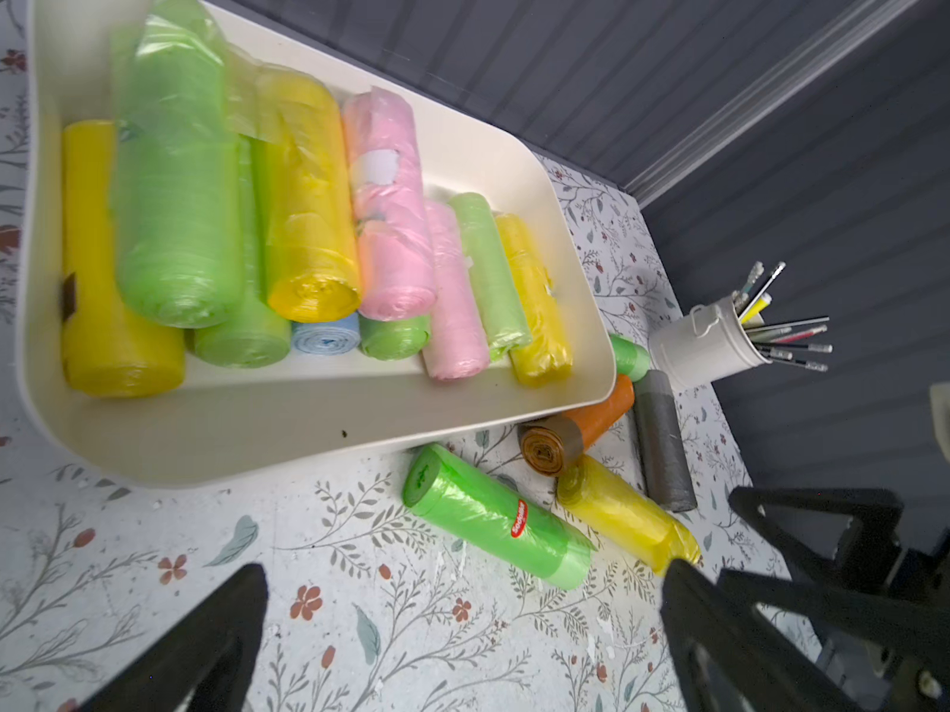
Fingertips to the green roll at (452,495): how far, in m? Leave out the unit.
0.159
How far must the jaws travel forward to reach the level of the yellow roll at (594,493), in m? Leave out the unit.
0.184
what sideways move puts the gripper in line with the yellow roll at (594,493), in m?
right: 0.110
